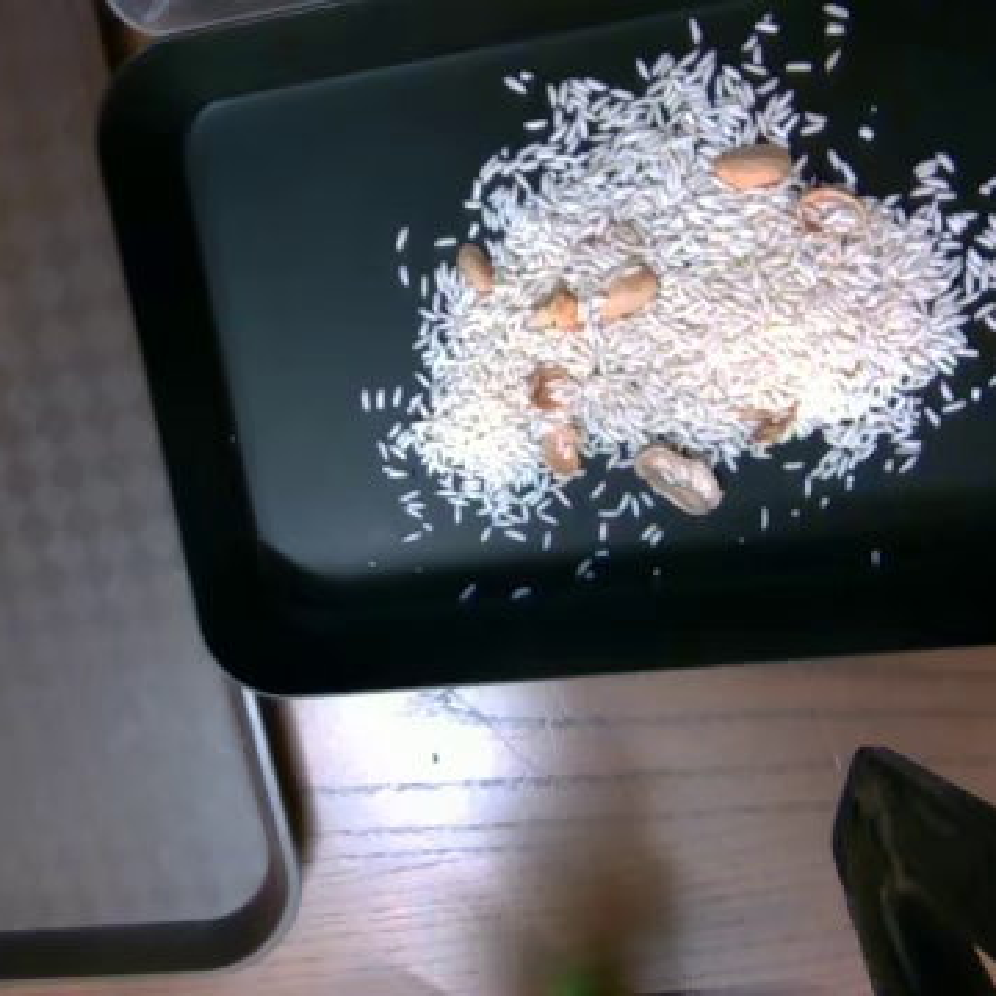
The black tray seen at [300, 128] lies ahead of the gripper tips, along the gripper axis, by 0.213 metres.
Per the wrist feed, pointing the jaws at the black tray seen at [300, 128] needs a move up.
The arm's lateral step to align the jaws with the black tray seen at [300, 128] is 0.026 metres left.
